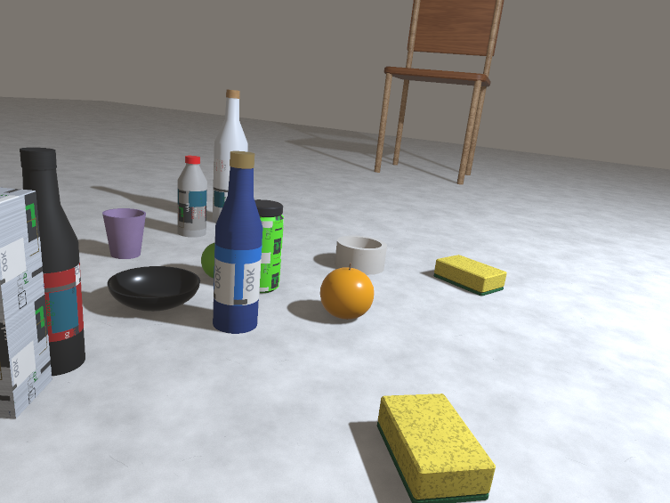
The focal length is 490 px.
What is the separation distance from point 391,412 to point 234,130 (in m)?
0.82

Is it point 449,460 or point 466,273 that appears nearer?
point 449,460

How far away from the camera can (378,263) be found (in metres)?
0.92

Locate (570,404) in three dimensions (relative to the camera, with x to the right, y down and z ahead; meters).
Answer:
(0.269, 0.175, 0.564)

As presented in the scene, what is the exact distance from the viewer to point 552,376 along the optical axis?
0.62 metres

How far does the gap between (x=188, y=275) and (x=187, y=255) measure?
18.5 centimetres

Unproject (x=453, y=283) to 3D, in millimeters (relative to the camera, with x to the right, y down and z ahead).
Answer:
(218, 59, 911)

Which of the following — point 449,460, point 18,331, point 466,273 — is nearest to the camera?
point 449,460

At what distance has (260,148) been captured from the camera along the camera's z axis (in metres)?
2.77

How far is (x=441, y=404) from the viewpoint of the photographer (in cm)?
47.5

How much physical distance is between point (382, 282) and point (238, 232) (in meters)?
0.36

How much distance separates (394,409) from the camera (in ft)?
1.50

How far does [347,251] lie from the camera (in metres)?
0.91

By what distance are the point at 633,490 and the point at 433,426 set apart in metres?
0.19

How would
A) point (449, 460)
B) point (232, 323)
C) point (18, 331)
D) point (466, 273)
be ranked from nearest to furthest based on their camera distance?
1. point (449, 460)
2. point (18, 331)
3. point (232, 323)
4. point (466, 273)

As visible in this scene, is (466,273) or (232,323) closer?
(232,323)

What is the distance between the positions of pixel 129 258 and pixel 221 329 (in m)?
0.33

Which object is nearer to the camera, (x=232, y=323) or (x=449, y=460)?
(x=449, y=460)

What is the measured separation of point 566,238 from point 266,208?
980 mm

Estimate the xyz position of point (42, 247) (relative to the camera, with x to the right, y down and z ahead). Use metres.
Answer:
(-0.283, -0.003, 0.472)

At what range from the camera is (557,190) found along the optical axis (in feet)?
7.60

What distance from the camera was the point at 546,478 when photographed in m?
0.44

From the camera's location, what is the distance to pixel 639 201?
7.271ft
